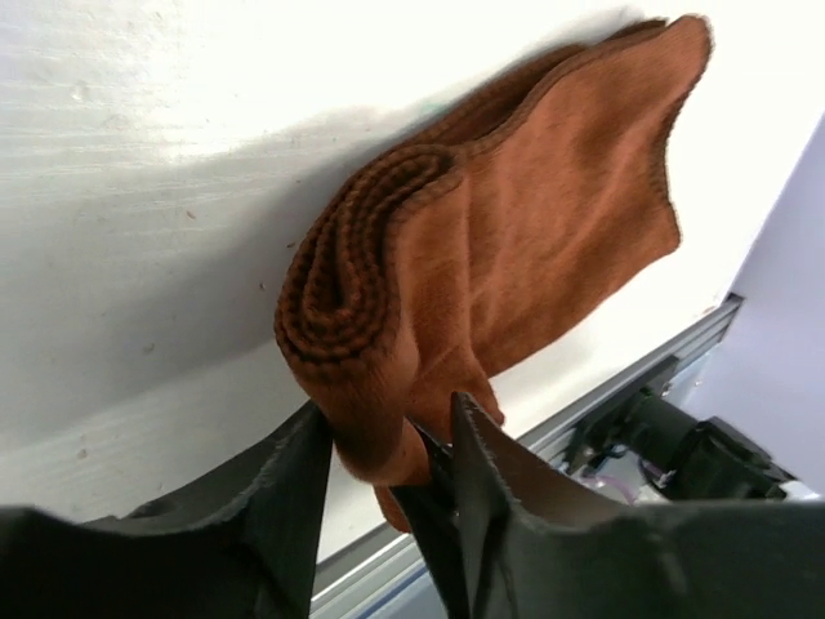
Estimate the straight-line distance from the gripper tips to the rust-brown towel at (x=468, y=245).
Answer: 63 millimeters
